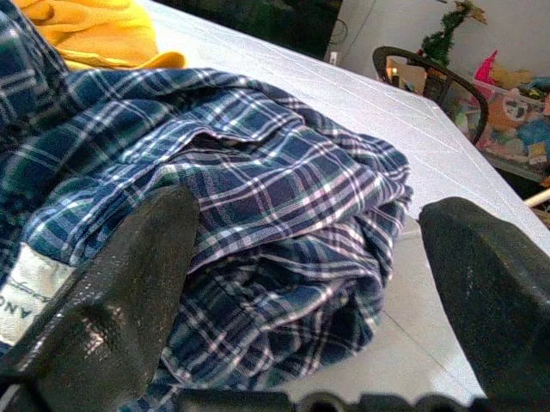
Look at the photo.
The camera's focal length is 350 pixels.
Is pixel (52, 172) farther from the camera than pixel (506, 199), or is it the other way around?
Pixel (506, 199)
What's the range from the camera to pixel (55, 131)? Roughly is fine. Write numbers in words.
Twelve centimetres
How far away from the viewer does pixel (534, 313) sit? Roughly is fine. Write numbers in words.
Six centimetres
the camera and pixel (93, 238) less than 4.4 centimetres apart? True or false?
False
